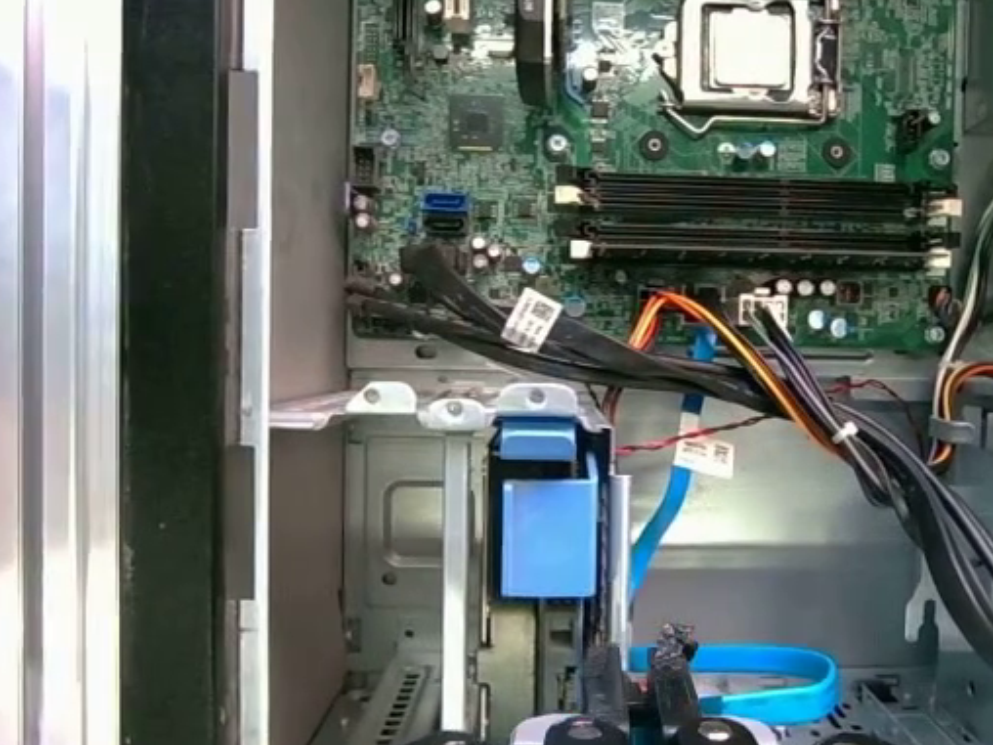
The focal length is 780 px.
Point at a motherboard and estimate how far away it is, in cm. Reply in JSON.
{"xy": [624, 96], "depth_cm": 31.0}
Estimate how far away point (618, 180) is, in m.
0.302
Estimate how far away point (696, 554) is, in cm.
33.4
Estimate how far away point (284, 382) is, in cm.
23.6
